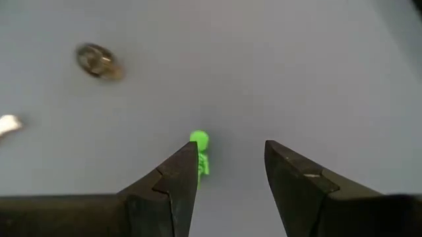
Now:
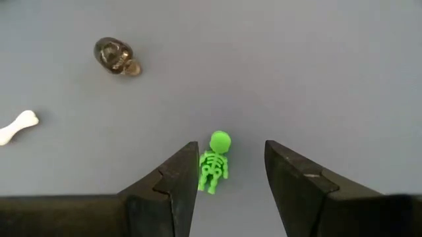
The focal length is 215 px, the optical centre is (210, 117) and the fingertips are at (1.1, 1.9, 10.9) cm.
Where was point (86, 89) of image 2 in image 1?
[68, 93]
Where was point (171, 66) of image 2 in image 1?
[153, 69]
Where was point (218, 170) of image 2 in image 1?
[200, 167]
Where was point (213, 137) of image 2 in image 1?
[192, 136]
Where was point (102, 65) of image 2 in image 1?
[82, 69]
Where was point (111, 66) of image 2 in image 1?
[92, 70]
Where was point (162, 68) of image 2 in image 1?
[144, 71]
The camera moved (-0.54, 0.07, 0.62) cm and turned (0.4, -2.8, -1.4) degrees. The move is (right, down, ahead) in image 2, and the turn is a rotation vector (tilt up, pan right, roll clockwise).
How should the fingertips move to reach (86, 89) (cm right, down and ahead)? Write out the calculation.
Same point in image 1: (68, 93)
Lens distortion: small
With the camera's turn undone = (68, 93) rotated by (-0.4, 2.8, 1.4) degrees = (83, 92)
Shift in x = 83 - 86 = -3 px, too small to triangulate
Depth by eye ≈ 12.6 cm
Right of the camera = (x - centre x) · depth / focal length = (86 - 210) · 12.6 / 215 = -7.3 cm
Down from the camera = (y - centre y) · depth / focal length = (89 - 117) · 12.6 / 215 = -1.6 cm
From the fingertips = (right, down, depth) - fingertips = (-7.3, -1.6, 12.6) - (1.1, 1.9, 10.9) = (-8.4, -3.5, 1.7) cm
Between the fingers? no
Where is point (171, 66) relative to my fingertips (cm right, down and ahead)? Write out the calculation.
Same point in image 1: (153, 69)
Lens distortion: small
With the camera's turn undone = (153, 69) rotated by (-0.4, 2.8, 1.4) degrees = (165, 70)
Shift in x = 165 - 171 = -6 px, too small to triangulate
Depth by eye ≈ 12.8 cm
Right of the camera = (x - centre x) · depth / focal length = (171 - 210) · 12.8 / 215 = -2.3 cm
Down from the camera = (y - centre y) · depth / focal length = (66 - 117) · 12.8 / 215 = -3.0 cm
From the fingertips = (right, down, depth) - fingertips = (-2.3, -3.0, 12.8) - (1.1, 1.9, 10.9) = (-3.4, -4.9, 1.9) cm
Between the fingers? no
